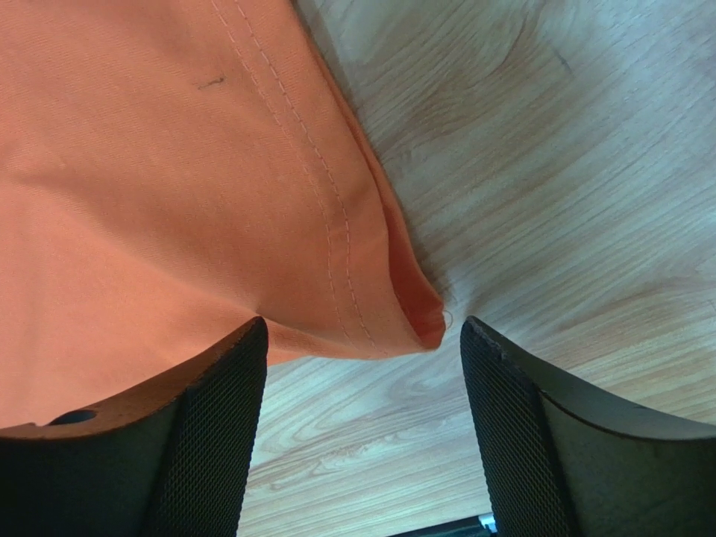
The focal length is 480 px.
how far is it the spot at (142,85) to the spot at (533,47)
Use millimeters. Around 103 millimeters.
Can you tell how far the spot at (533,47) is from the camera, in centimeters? The camera is 10.6 centimeters from the spot at (533,47).
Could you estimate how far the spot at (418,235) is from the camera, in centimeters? I'd say 13.9 centimeters.
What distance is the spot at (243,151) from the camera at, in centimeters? That's 13.6 centimeters.
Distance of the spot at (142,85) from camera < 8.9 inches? yes
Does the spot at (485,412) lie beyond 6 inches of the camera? no
